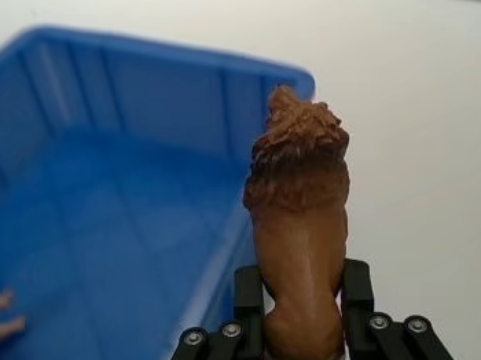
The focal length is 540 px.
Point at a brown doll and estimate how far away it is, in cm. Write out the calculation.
Position in the image: (298, 177)
Edges: (255, 238), (345, 241)
Apparent size = √((345 - 255)² + (241 - 238)²) = 90 px
True size ≈ 2.8 cm
Distance from the camera = focal length × true size / apparent size = 540 × 2.8 / 90 = 16.8 cm
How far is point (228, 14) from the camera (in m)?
0.479
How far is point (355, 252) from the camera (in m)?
0.290
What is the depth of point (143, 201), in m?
0.312
